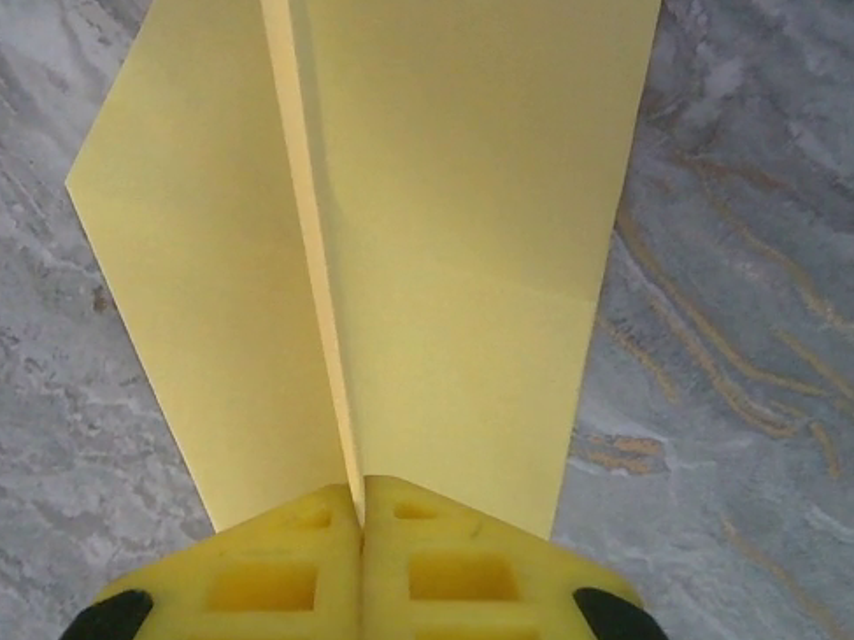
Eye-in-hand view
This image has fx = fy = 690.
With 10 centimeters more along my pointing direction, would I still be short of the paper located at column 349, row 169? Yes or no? no
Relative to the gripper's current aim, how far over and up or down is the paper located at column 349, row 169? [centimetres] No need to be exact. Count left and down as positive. [0, -3]
